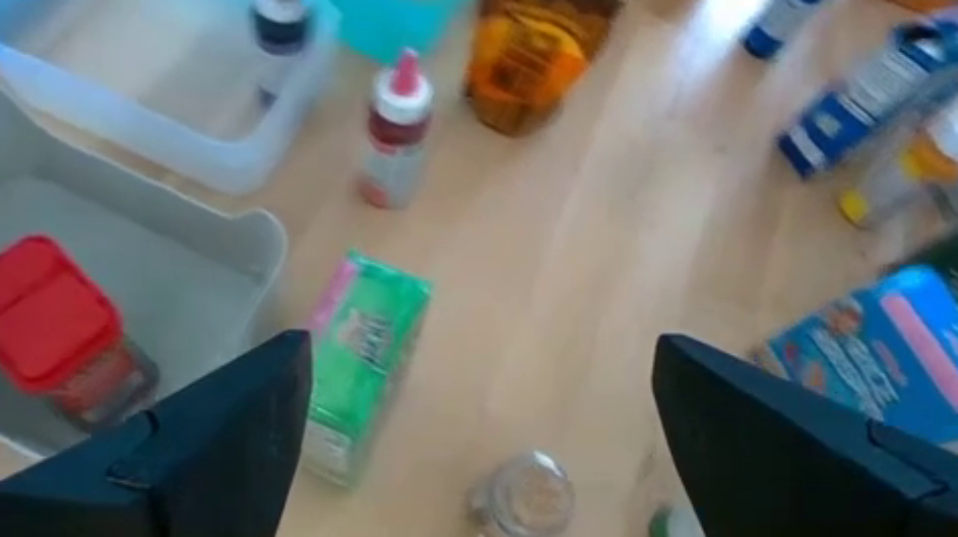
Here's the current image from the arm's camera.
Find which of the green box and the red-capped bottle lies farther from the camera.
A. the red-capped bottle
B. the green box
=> A
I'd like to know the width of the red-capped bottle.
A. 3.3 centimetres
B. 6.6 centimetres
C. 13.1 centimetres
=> A
